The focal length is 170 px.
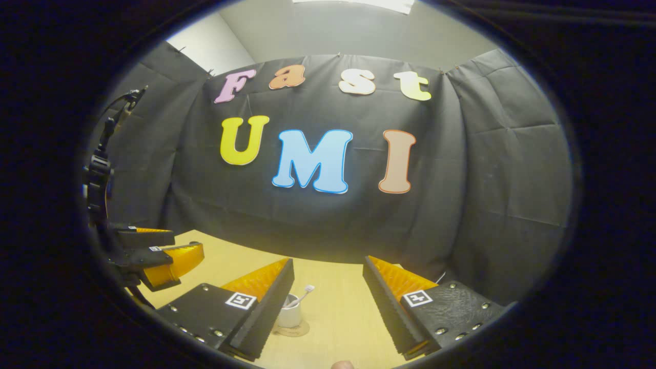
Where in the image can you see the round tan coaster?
[292, 331]

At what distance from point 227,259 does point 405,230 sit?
78.6cm

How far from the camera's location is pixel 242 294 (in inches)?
2.67

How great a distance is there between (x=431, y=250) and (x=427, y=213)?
22.2cm

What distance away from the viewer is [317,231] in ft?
2.362

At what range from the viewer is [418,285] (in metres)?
0.082

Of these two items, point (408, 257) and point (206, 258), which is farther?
point (408, 257)

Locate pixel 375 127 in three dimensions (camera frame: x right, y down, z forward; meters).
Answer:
(0.218, -0.319, 0.692)

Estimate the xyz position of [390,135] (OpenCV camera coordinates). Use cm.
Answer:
(28.1, -27.8, 67.8)

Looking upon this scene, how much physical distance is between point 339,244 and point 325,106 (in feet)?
2.469

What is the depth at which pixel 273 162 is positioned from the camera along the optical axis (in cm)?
75.0

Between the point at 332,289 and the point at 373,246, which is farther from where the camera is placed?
the point at 373,246

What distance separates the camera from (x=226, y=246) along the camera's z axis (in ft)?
2.083

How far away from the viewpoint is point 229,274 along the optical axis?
16.88 inches

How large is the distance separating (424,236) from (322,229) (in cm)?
48.2

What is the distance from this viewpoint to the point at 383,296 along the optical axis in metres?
0.084

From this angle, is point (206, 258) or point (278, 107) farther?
point (278, 107)

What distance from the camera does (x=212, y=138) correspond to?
743 mm
